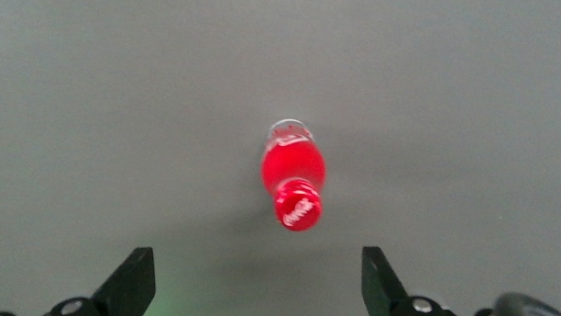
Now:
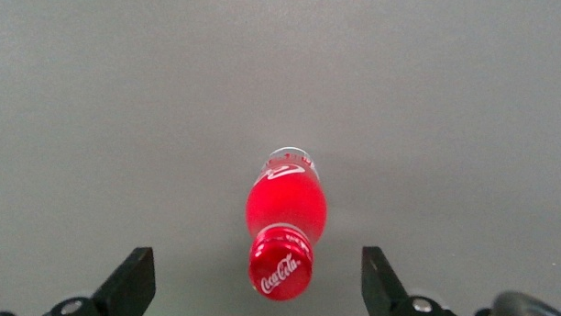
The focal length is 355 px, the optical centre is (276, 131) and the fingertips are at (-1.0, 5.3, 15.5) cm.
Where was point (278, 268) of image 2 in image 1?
[296, 207]
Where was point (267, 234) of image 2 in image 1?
[286, 185]
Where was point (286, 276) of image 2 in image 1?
[302, 213]
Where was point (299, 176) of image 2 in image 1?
[305, 144]
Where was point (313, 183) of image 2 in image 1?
[316, 149]
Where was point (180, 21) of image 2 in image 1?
[191, 7]
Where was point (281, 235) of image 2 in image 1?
[297, 185]
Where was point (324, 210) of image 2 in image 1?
[324, 172]
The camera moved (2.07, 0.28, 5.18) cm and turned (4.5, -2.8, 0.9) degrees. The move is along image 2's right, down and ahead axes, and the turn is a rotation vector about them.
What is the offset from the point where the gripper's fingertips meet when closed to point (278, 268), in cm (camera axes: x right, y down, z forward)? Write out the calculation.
In image 1: (296, 207)
Lens distortion: small
With the camera's turn undone = (296, 207) rotated by (-4.5, 2.8, -0.9) degrees = (316, 237)
Disparity in x = 316 − 278 = 38 px
Pixels from centre = 316 − 276 = 40 px
Depth = (focal length × move right − pixels from centre × move ahead) ÷ disparity = (355 × 2.07 − 40 × 5.18) ÷ 38 = (734.85 − 207.2) ÷ 38 = 527.65 ÷ 38 = 13.9 cm
Right of the camera = (x − centre x) × depth ÷ focal length = (278 − 276) × 13.9 ÷ 355 = 0.1 cm
Down from the camera = (y − centre y) × depth ÷ focal length = (268 − 131) × 13.9 ÷ 355 = 5.4 cm
From the fingertips = (right, down, depth) − fingertips = (0.1, 5.4, 13.9) − (-1.0, 5.3, 15.5) = (1.1, 0.1, -1.6) cm
Is that point where the fingertips would close? yes
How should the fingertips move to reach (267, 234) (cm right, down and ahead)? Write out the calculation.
In image 1: (286, 185)
Lens distortion: small
With the camera's turn undone = (286, 185) rotated by (-4.5, 2.8, -0.9) degrees = (305, 214)
Disparity in x = 305 − 267 = 38 px
Pixels from centre = 305 − 276 = 29 px
Depth = (focal length × move right − pixels from centre × move ahead) ÷ disparity = (355 × 2.07 − 29 × 5.18) ÷ 38 = (734.85 − 150.22) ÷ 38 = 584.63 ÷ 38 = 15.4 cm
Right of the camera = (x − centre x) × depth ÷ focal length = (267 − 276) × 15.4 ÷ 355 = -0.4 cm
Down from the camera = (y − centre y) × depth ÷ focal length = (234 − 131) × 15.4 ÷ 355 = 4.5 cm
From the fingertips = (right, down, depth) − fingertips = (-0.4, 4.5, 15.4) − (-1.0, 5.3, 15.5) = (0.6, -0.8, -0.1) cm
Is that point where the fingertips would close? yes
